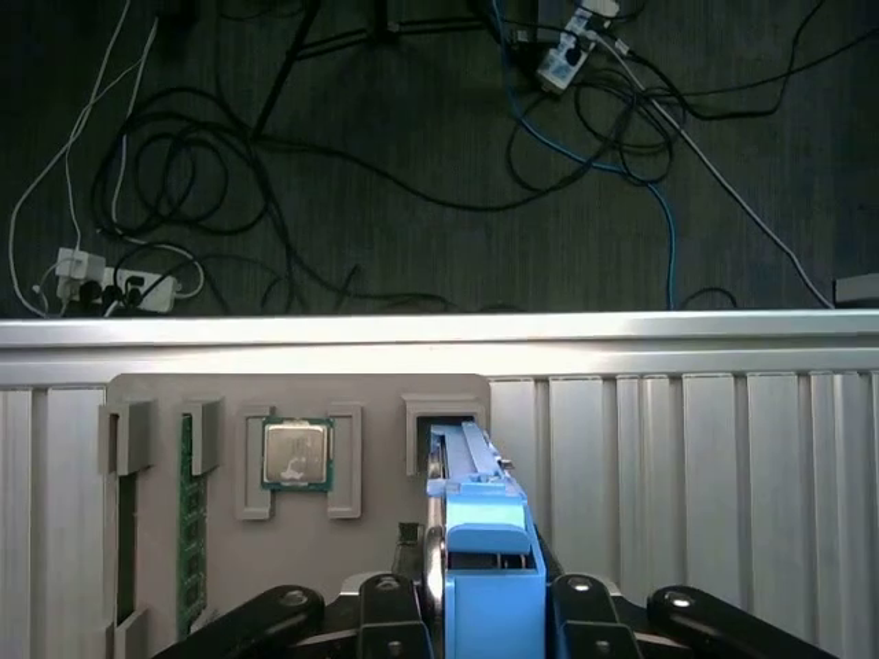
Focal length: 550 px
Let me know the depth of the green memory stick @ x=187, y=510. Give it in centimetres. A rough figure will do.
around 27 cm
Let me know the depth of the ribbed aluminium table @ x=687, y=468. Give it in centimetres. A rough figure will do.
around 31 cm
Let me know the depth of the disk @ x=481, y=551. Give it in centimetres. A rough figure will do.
around 12 cm
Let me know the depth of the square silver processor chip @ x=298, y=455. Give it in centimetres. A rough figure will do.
around 28 cm
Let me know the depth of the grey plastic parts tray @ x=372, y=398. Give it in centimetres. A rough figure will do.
around 30 cm
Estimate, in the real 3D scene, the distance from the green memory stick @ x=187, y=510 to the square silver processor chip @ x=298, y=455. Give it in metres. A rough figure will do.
around 0.06 m
